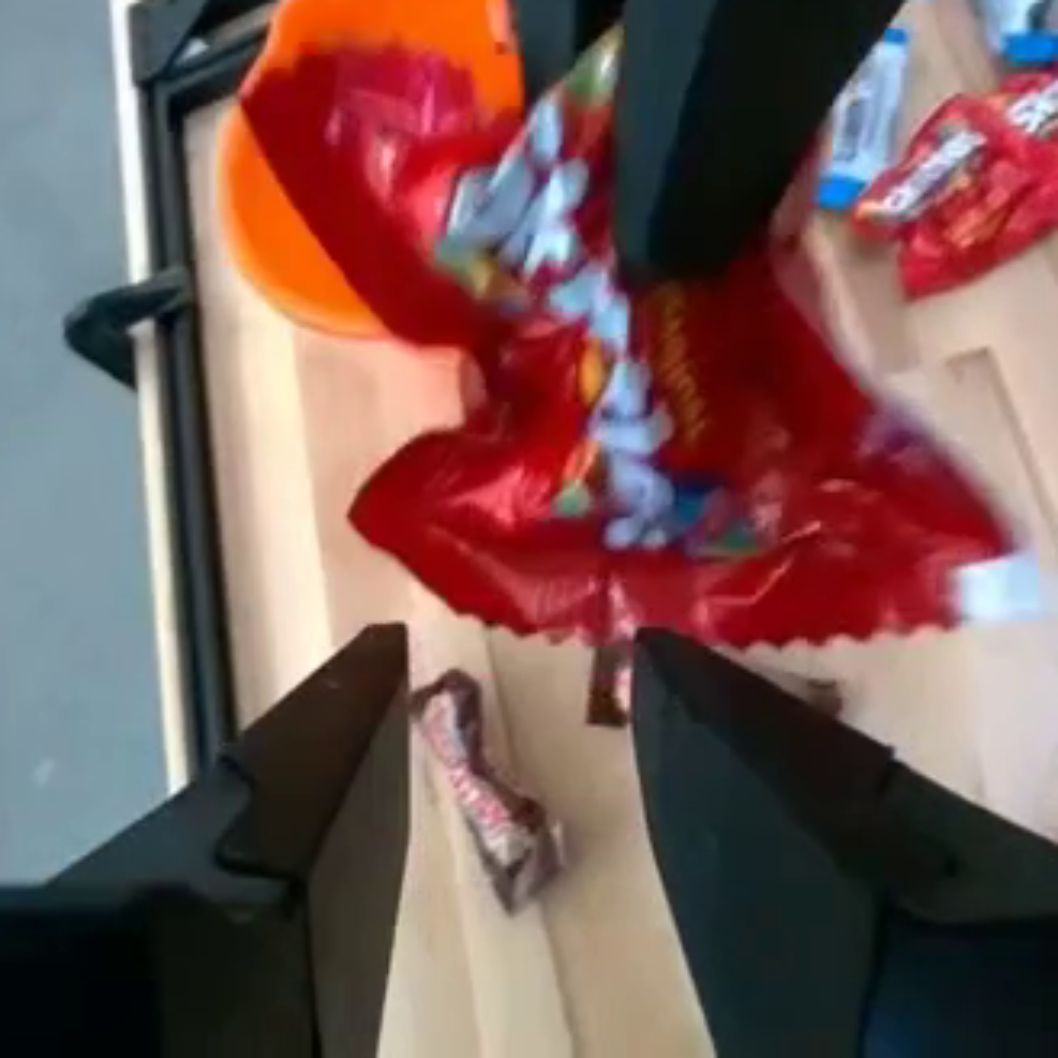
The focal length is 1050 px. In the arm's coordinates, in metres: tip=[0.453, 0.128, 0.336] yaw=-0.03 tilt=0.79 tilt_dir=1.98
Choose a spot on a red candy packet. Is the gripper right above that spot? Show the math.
Red candy packet: at (673, 480)
Spot straight below the gripper: (805, 814)
Offset right in the image ≈ 0.019 m (measured in the arm's xy plane; from this camera angle, the point appears left of the landing spot)
Offset up in the image ≈ 0.015 m
Image right, in the arm's axes = (cos(yaw), sin(yaw)) = (cos(-0.03), sin(-0.03)) = (1.000, -0.030)
Image up, in the arm's axes = (-sin(yaw), cos(yaw)) = (0.030, 1.000)
Move = offset right × image right + offset up × image up = 0.019 × (1.000, -0.030) + 0.015 × (0.030, 1.000) = (0.019, 0.014) m
New position = tip + move = (0.453, 0.128) + (0.019, 0.014) = (0.472, 0.142) m
Distance to move = √(0.019² + 0.014²) = 0.024 m
Lined up (within 0.02 m)? 0.024 ≥ 0.02, so no
